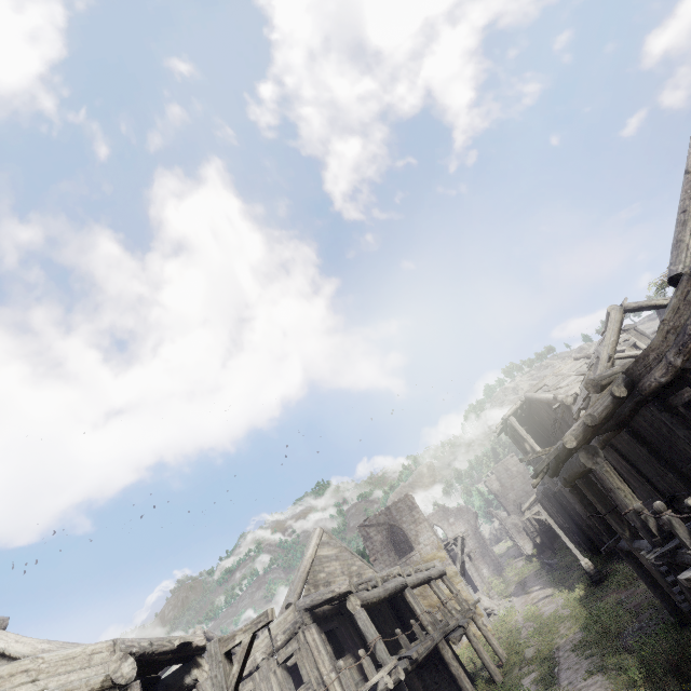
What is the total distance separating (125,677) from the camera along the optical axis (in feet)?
23.0

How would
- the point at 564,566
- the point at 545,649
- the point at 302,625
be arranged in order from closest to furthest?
the point at 302,625 → the point at 545,649 → the point at 564,566

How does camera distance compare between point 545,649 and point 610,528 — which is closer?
point 610,528

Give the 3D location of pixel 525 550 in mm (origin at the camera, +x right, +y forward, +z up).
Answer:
(24064, 46250, -27389)

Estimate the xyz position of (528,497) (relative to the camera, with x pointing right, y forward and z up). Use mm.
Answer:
(26037, 49156, -21583)

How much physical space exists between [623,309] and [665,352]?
29.5 feet

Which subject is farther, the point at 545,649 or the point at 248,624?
the point at 545,649

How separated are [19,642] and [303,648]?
822cm

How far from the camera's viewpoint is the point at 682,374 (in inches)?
277

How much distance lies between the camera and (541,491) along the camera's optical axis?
30.1m

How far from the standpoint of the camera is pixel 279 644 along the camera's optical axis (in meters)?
12.6

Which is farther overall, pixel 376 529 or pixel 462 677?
pixel 376 529

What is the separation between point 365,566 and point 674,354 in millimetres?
17826

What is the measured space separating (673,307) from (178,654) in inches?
511

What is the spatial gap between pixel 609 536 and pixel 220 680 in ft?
39.1

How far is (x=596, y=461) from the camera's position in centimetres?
863

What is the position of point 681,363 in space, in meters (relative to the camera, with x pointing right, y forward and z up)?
(6.56, 6.74, -0.35)

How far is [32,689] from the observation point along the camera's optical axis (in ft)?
19.5

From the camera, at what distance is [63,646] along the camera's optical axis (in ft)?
25.3

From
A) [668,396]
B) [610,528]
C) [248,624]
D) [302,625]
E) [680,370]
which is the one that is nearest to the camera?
[248,624]

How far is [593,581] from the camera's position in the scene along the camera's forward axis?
20.4 meters

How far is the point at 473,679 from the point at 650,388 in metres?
20.1

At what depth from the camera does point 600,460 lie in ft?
28.2
